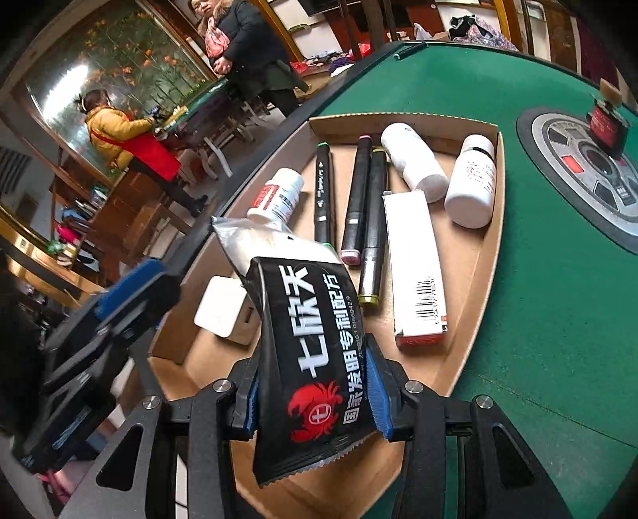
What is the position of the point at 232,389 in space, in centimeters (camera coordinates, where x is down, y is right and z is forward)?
(3.9, -2.8, 7.4)

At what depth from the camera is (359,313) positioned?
10.9cm

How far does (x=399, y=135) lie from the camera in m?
0.157

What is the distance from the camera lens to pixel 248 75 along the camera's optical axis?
1003 millimetres

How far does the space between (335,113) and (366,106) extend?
44 mm

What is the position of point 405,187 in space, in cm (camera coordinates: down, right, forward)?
(-6.7, 6.9, 16.9)

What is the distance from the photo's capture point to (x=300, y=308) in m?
0.094

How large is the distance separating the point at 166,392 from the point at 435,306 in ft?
0.626

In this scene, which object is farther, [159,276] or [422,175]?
[422,175]

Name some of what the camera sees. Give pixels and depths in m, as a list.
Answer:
- box (398, 119): 0.176 m
- black sachet (302, 351): 0.087 m
- long white carton (414, 272): 0.111 m
- charger (221, 305): 0.167 m

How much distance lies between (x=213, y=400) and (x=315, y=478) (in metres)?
0.096

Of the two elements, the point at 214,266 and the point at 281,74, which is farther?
the point at 281,74

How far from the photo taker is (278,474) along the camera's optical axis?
0.070m

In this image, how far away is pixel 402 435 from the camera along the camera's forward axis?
6.0cm

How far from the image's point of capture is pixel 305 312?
94mm

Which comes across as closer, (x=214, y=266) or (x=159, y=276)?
(x=159, y=276)

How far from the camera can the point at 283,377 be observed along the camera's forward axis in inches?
3.13

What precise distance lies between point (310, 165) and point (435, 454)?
0.262m
